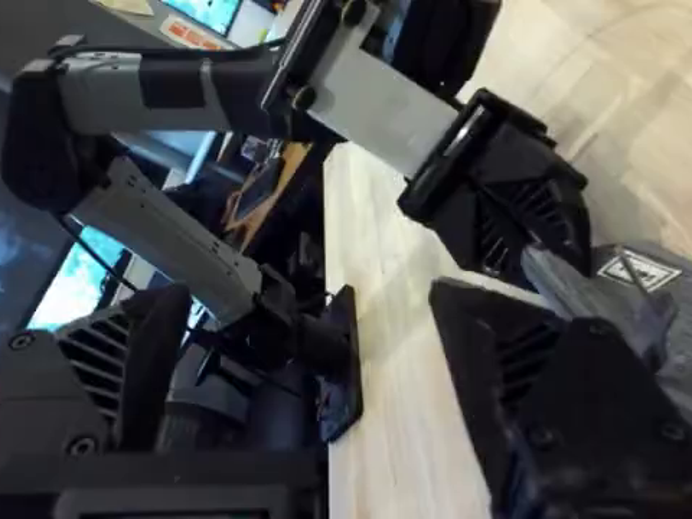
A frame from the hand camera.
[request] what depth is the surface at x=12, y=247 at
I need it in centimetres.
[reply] Around 272.5 cm.
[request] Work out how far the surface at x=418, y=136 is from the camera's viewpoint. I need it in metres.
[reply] Close to 0.372 m.
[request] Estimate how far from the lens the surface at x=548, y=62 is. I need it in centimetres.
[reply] 51.5 cm, roughly.
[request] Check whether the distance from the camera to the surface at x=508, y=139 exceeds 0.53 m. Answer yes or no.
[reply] No
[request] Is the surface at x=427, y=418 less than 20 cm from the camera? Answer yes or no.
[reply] No
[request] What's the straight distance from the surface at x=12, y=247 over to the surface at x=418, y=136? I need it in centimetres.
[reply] Straight line: 299.7 cm.
